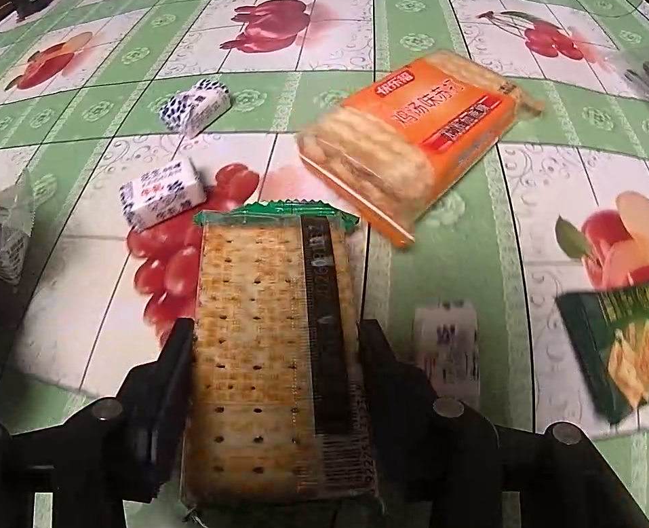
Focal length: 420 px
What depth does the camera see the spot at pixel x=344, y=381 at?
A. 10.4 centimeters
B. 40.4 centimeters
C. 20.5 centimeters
A
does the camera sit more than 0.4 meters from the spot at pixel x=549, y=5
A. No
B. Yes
A
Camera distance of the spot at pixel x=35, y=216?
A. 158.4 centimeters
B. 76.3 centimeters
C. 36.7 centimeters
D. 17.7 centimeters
D
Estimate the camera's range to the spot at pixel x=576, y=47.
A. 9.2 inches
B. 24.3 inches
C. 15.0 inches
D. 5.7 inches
A
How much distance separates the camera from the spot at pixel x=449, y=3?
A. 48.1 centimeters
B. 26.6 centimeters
B
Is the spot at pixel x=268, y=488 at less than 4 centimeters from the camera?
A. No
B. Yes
A
